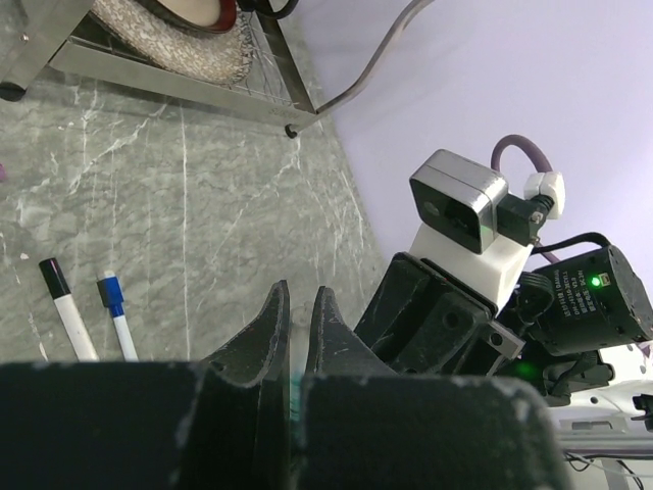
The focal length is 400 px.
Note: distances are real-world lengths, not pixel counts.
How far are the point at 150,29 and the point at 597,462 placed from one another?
92.2 centimetres

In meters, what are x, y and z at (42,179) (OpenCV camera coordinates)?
(-0.227, -0.055, 0.318)

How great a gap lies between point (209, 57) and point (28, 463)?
1.626 feet

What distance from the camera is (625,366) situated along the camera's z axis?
0.313 m

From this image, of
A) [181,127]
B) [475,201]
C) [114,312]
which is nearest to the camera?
[475,201]

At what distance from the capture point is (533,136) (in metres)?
0.667

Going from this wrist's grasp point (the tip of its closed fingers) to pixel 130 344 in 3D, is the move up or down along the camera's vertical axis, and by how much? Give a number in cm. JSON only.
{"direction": "down", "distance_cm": 6.3}

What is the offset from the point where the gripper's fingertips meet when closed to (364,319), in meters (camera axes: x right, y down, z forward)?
(0.027, 0.020, 0.059)

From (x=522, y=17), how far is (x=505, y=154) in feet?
0.713

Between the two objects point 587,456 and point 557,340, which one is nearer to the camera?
point 557,340

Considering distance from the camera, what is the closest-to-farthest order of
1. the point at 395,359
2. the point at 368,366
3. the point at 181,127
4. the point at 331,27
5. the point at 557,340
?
the point at 368,366 < the point at 395,359 < the point at 557,340 < the point at 181,127 < the point at 331,27

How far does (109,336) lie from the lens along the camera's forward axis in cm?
32.6

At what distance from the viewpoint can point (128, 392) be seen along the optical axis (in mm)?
32

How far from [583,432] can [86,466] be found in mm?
895

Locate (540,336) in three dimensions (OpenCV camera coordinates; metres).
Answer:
(0.131, 0.054, 0.241)

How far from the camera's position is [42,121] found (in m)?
0.330

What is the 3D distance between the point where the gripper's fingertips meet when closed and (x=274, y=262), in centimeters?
37.7

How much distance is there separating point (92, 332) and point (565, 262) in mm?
344

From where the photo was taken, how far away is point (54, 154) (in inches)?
13.01

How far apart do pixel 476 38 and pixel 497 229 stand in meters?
0.627

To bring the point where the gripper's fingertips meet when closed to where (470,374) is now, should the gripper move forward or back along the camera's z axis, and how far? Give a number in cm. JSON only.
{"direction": "forward", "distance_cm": 5.0}

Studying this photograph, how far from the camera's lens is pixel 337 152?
2.506 feet

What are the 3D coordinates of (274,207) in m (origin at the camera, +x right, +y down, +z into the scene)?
(-0.069, -0.055, 0.555)

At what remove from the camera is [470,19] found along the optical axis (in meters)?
0.679

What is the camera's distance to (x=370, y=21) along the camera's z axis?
2.504ft

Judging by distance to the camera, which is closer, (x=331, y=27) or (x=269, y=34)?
(x=269, y=34)

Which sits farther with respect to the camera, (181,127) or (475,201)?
(181,127)
